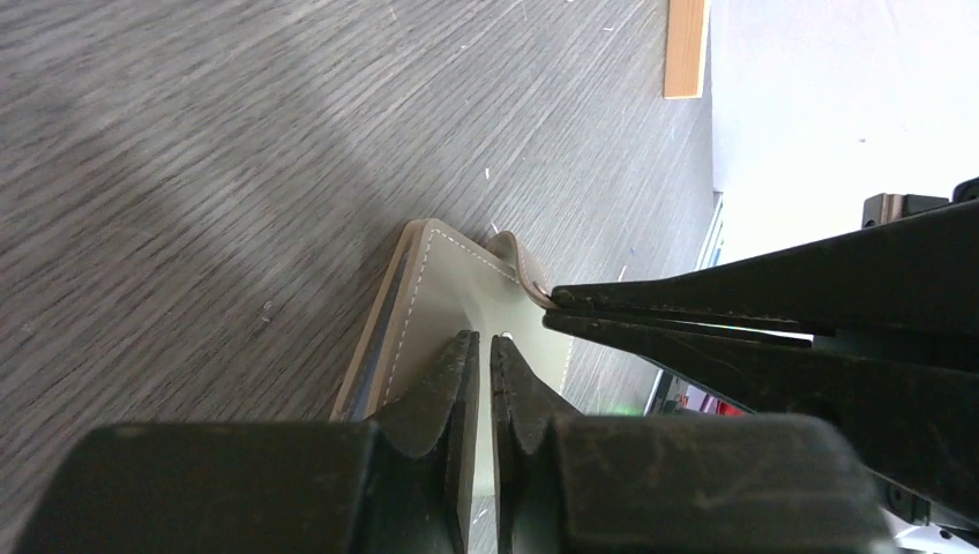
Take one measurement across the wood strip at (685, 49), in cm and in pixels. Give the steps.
Physical span ≈ 2.5 cm
Endpoints: (666, 48), (705, 50)
Span in pixels = √((705 − 666)² + (50 − 48)²) = 39 px
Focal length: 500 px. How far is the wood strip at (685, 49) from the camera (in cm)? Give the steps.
Depth = focal length × physical span / span in pixels = 500 × 2.5 / 39 = 32.1 cm
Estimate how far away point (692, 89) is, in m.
0.336
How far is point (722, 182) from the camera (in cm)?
58.7
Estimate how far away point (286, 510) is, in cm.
3.1
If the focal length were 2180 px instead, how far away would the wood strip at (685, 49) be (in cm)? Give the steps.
Depth = focal length × physical span / span in pixels = 2180 × 2.5 / 39 = 139.7 cm
